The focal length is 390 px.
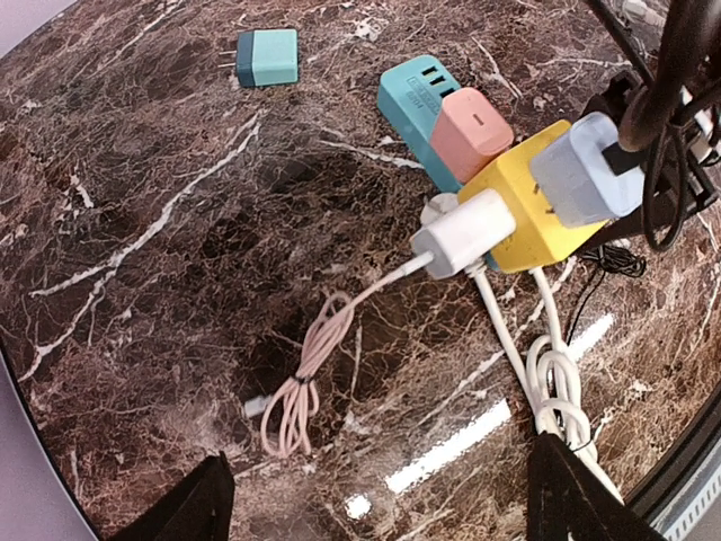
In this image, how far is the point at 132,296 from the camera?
0.787 feet

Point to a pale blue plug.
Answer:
(587, 169)

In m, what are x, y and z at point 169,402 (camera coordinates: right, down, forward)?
(-0.123, 0.088, 0.231)

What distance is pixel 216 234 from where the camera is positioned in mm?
250

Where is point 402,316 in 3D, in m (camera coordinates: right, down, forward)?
(0.033, 0.029, 0.249)

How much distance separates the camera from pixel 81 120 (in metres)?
0.26

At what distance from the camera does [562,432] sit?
0.23m

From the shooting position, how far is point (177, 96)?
26.4 cm

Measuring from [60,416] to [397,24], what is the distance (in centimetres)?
42.0

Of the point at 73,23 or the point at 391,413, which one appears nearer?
the point at 391,413

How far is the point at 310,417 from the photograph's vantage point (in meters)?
0.24

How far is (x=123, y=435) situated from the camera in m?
0.23

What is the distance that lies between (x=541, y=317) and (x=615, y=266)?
3.42 inches

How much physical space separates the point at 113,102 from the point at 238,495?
32.1cm

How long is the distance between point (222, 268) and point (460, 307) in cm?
16.0

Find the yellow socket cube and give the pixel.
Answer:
(531, 219)

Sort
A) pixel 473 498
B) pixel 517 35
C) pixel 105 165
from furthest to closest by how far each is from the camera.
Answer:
pixel 517 35 > pixel 105 165 > pixel 473 498

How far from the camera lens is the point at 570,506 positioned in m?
0.07

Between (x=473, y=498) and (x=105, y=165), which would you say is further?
(x=105, y=165)
